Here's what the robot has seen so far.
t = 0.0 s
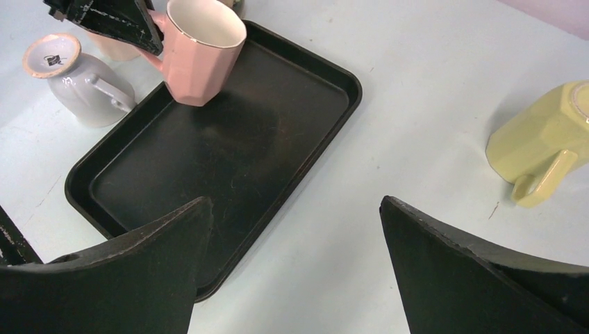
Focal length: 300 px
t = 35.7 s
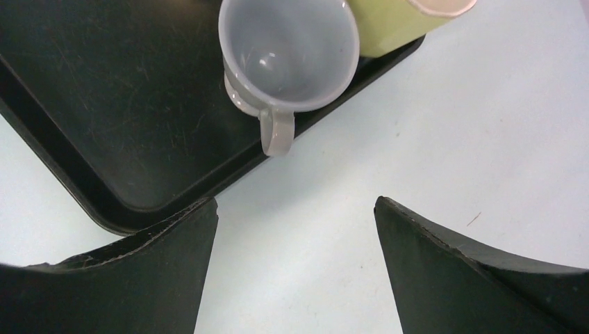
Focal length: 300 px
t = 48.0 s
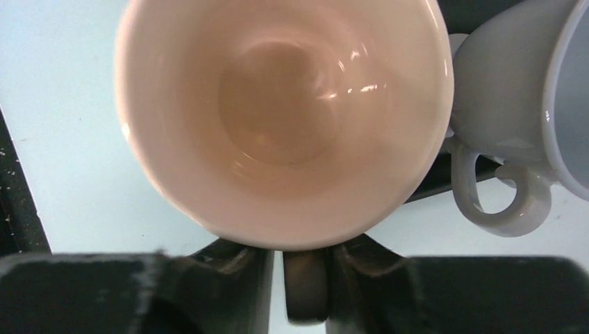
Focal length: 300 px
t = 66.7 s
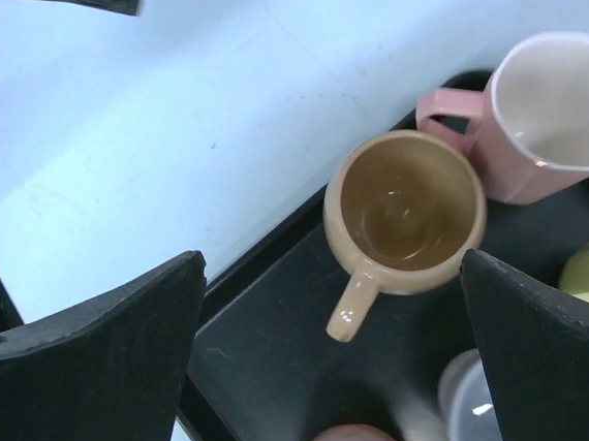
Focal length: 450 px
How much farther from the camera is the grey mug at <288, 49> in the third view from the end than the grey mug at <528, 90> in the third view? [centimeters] 13.7 cm.
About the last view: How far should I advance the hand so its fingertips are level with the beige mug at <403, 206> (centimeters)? About 12.1 cm.
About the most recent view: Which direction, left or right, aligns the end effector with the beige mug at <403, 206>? Right.
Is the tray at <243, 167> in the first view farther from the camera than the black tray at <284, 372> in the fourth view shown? Yes.
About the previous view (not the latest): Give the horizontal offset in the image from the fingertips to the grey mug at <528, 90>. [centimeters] Right 7.6 cm.
